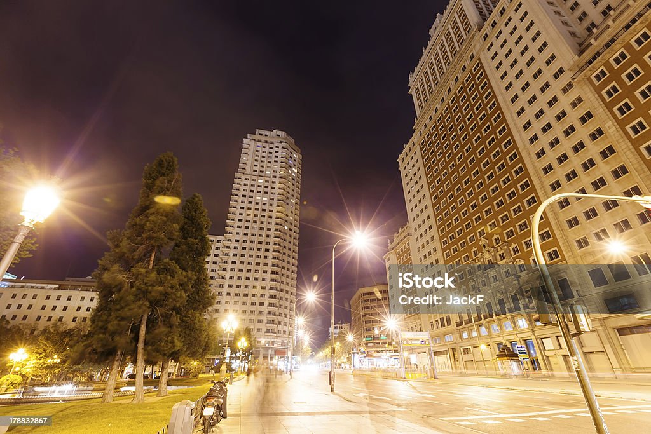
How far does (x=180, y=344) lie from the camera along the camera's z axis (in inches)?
717

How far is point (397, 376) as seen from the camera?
43562mm

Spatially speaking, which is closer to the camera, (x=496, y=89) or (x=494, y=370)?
(x=494, y=370)

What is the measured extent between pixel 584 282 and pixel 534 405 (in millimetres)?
28458

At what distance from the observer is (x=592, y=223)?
35.2m

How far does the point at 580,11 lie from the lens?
4753 cm

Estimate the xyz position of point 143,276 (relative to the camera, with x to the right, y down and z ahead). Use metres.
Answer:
(-11.09, 3.65, 17.62)

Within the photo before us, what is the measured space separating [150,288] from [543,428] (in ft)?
64.3

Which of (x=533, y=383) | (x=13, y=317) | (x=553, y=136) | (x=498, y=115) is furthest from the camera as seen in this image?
(x=13, y=317)

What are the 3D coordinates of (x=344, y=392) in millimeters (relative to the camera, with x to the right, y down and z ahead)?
(1430, 13379, 22000)

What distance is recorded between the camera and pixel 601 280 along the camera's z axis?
33.2m

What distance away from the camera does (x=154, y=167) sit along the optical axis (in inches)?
848

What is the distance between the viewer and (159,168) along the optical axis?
2175 centimetres

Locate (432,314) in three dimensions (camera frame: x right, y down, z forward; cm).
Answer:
(2434, 2225, 6556)

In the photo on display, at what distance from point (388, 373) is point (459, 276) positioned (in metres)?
23.2

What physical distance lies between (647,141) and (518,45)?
28.9 meters

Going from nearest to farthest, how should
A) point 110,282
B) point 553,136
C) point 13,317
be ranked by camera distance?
point 110,282, point 553,136, point 13,317

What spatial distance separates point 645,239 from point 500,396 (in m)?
26.3

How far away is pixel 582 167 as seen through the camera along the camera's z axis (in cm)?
3738

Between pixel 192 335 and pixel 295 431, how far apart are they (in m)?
13.8

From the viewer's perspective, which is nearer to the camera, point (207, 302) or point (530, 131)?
point (207, 302)

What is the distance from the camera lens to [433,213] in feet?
228

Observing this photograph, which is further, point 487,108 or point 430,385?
point 487,108
